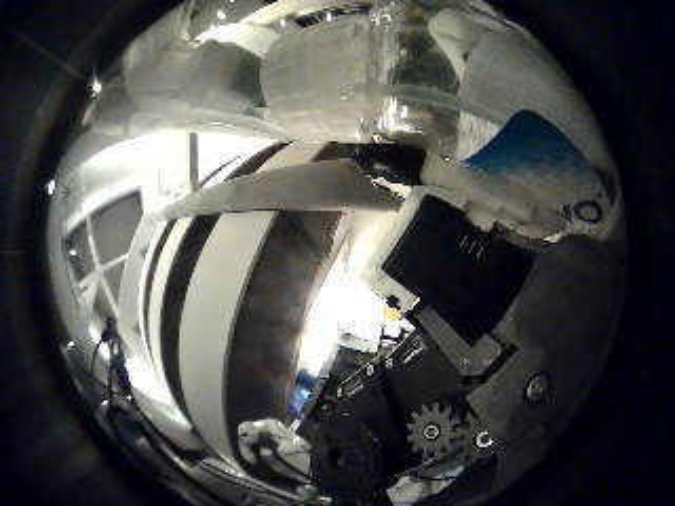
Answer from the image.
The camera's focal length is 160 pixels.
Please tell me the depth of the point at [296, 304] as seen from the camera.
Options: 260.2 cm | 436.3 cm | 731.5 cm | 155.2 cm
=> 260.2 cm
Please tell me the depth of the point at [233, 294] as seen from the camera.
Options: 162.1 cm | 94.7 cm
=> 162.1 cm
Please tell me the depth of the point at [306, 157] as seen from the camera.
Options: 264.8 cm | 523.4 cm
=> 264.8 cm
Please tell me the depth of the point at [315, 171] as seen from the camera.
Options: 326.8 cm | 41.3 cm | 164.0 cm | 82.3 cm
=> 164.0 cm
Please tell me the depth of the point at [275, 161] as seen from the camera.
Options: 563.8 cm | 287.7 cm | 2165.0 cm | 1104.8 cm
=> 287.7 cm
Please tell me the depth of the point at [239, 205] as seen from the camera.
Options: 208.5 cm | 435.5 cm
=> 208.5 cm
